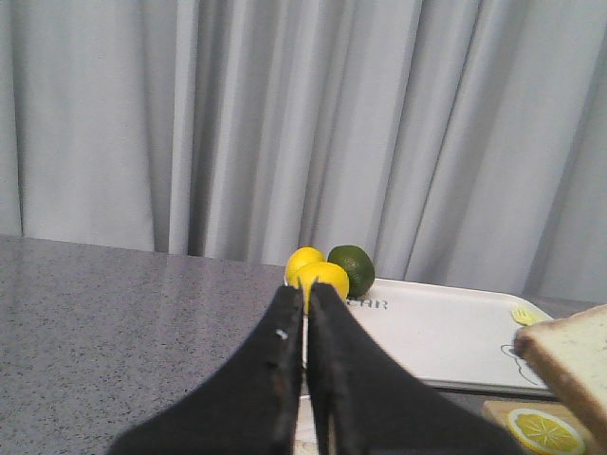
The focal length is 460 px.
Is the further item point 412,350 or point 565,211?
point 565,211

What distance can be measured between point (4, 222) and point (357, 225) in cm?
55.1

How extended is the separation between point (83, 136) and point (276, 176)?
0.298 meters

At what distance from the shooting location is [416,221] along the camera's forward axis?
775 mm

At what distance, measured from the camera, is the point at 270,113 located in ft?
2.427

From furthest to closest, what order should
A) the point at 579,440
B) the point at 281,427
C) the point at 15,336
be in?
the point at 15,336 > the point at 579,440 > the point at 281,427

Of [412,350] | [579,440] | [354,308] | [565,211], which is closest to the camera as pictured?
[579,440]

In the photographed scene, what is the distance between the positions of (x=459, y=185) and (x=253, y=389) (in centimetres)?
76.6

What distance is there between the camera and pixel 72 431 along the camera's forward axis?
1.107 feet

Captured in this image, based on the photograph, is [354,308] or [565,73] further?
[565,73]

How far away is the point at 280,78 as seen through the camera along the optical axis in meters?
0.725

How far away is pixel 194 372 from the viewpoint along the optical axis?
43.2 cm

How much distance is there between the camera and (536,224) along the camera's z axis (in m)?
0.793

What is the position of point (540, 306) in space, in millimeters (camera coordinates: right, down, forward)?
(381, 162, 758)

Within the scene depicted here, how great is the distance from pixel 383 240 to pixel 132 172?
1.374 ft

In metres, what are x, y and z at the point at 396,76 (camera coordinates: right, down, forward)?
(0.139, -0.196, 0.702)

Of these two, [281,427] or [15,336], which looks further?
[15,336]

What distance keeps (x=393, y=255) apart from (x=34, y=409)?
1.834 ft

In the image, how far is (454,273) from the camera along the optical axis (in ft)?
2.789

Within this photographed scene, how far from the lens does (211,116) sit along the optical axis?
727 mm

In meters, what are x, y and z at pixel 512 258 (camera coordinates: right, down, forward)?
(0.363, 0.091, 0.816)

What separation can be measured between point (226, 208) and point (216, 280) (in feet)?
0.457

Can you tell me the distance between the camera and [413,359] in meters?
0.509
